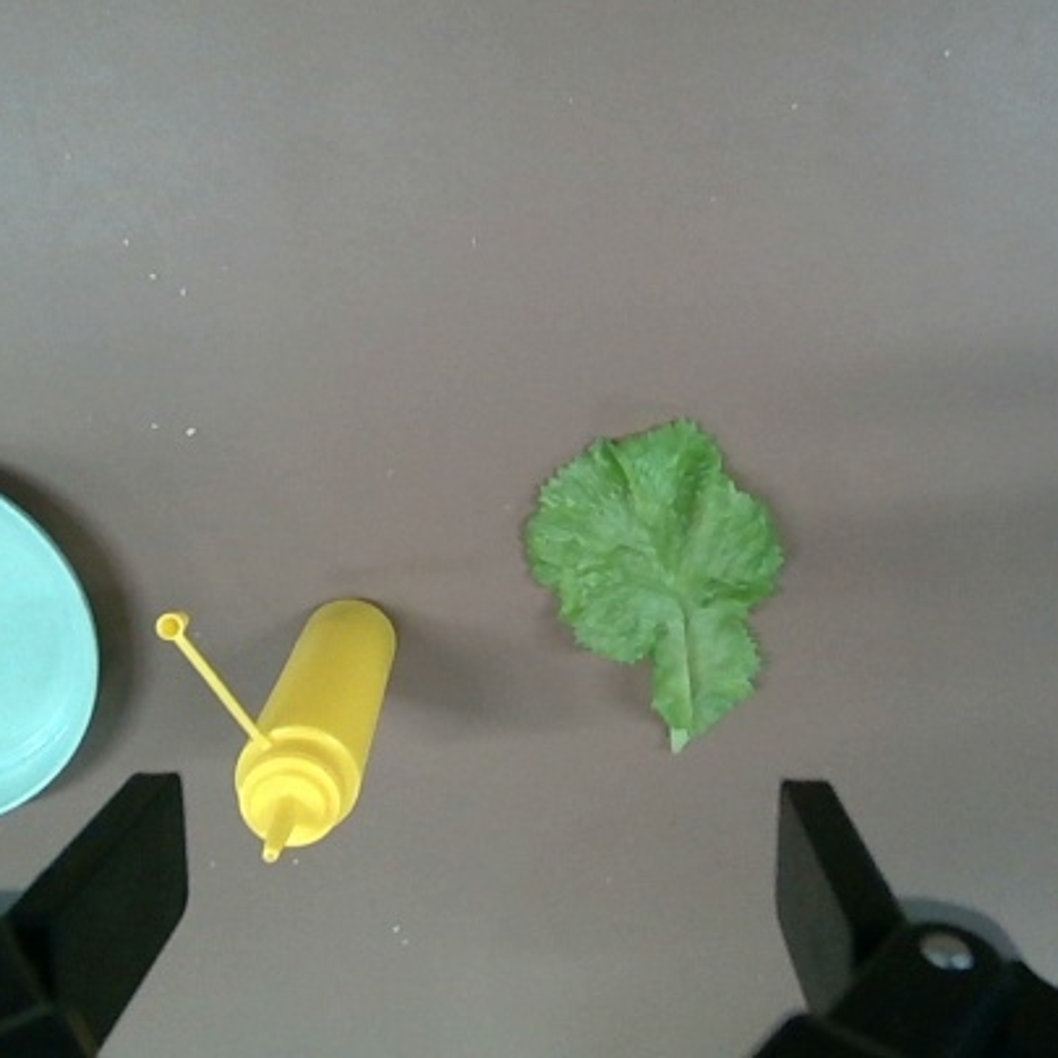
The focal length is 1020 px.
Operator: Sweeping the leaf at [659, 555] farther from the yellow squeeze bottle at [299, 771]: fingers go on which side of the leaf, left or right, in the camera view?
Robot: Left.
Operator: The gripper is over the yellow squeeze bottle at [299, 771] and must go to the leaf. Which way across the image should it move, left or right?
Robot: Right.
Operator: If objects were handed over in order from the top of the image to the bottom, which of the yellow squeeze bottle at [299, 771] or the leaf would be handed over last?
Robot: The yellow squeeze bottle.
